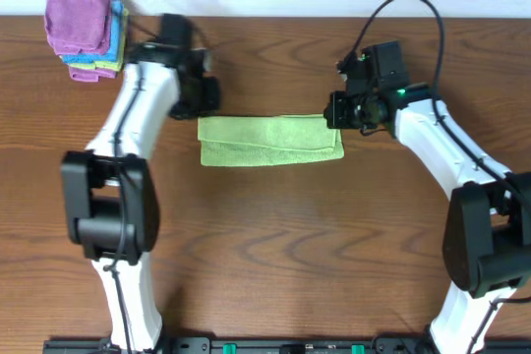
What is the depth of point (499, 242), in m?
0.50
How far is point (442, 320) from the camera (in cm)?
65.5
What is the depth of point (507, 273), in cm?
49.3
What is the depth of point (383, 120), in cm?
65.5
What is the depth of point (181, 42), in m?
0.71
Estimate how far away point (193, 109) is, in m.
0.81
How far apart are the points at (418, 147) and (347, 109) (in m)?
0.21
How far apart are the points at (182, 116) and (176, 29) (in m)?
0.17
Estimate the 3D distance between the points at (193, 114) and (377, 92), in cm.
32.9
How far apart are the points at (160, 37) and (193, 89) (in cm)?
9.9
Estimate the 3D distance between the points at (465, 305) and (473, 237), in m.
0.13
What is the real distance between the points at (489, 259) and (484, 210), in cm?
5.9
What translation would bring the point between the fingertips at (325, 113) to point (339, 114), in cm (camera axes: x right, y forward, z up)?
1.4, -10.4, -1.6
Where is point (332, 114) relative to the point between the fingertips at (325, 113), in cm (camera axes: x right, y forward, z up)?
0.2, -10.5, -1.7
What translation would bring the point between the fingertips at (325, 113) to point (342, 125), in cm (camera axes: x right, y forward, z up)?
2.0, -10.0, -3.5
